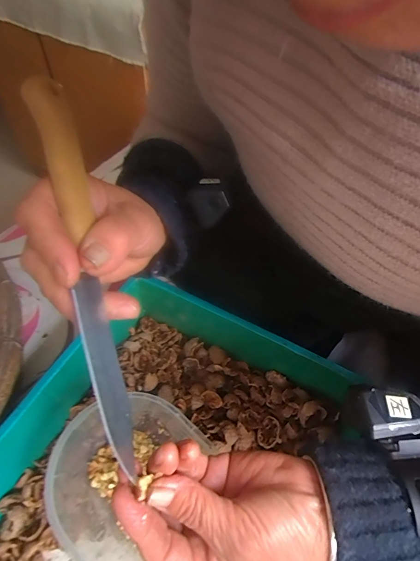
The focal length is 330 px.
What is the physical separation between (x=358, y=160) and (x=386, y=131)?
0.063 ft

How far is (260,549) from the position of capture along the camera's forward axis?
0.17m

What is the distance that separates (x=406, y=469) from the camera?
20.0 cm

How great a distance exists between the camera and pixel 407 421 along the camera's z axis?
0.21 metres

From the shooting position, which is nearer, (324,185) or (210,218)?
(324,185)

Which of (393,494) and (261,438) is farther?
(261,438)

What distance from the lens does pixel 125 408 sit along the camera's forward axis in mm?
177

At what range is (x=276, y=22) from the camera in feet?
0.58

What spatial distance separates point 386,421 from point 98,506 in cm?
28.1

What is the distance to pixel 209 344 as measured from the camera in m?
0.41

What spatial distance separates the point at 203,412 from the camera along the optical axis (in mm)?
365

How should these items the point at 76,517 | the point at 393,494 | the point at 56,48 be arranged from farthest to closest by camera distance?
the point at 56,48, the point at 76,517, the point at 393,494

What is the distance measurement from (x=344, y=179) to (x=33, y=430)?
33.9 cm

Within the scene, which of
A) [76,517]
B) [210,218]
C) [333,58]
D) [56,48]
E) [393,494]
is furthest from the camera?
[56,48]

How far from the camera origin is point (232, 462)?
0.712 feet

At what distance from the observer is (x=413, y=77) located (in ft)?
0.46

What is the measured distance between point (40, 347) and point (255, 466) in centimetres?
31.4

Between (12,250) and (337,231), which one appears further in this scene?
(12,250)

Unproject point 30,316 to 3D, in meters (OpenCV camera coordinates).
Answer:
(-0.239, 0.048, 0.437)

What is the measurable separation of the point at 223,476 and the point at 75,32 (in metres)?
1.22

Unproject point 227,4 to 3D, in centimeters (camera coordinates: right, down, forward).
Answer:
(1.0, -15.2, 18.2)

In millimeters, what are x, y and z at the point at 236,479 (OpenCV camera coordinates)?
(17, 126, 209)

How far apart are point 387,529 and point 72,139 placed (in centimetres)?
26.9
